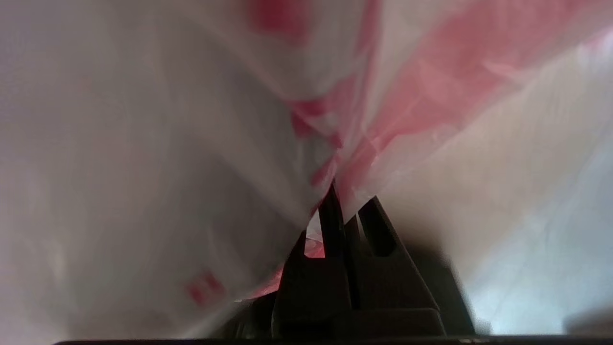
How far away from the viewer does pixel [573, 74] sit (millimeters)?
343 millimetres

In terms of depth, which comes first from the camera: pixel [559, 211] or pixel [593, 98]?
pixel [593, 98]

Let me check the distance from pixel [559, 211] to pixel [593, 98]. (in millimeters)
233 millimetres

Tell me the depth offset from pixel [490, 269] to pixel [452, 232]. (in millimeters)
-86 millimetres

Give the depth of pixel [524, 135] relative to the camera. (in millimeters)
401 millimetres

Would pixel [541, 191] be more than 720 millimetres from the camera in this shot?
no

